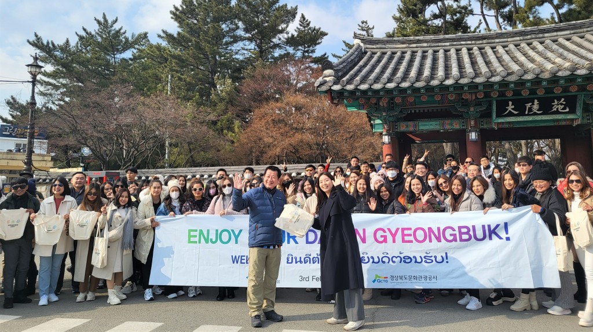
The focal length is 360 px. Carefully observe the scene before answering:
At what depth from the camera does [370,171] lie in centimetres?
801

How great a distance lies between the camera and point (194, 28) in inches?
1153

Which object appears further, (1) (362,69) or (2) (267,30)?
(2) (267,30)

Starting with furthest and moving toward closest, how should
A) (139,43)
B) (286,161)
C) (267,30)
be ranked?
(139,43), (267,30), (286,161)

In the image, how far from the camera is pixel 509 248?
4.89 meters

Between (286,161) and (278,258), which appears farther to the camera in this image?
(286,161)

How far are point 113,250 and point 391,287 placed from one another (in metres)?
4.16

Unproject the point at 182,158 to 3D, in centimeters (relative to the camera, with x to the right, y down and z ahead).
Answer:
(-843, -55, 2667)

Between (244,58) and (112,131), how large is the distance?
41.9ft

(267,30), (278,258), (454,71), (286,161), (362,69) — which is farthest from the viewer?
(267,30)

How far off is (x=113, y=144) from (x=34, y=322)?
722 inches

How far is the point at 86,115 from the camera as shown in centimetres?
2105

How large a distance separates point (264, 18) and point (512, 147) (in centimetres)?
2113

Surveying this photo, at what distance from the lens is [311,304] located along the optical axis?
5.25 meters

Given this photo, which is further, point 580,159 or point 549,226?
point 580,159

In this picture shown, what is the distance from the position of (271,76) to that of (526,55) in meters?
18.0

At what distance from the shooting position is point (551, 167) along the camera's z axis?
473cm

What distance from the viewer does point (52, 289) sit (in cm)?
564

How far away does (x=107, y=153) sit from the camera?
76.1 ft

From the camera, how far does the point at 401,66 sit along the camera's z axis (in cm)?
941

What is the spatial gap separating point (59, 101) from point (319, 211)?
32546mm

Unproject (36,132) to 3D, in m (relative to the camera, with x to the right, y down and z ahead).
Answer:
(-15.96, -2.06, 22.19)

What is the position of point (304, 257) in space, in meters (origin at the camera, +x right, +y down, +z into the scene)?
(0.13, 1.38, 5.44)
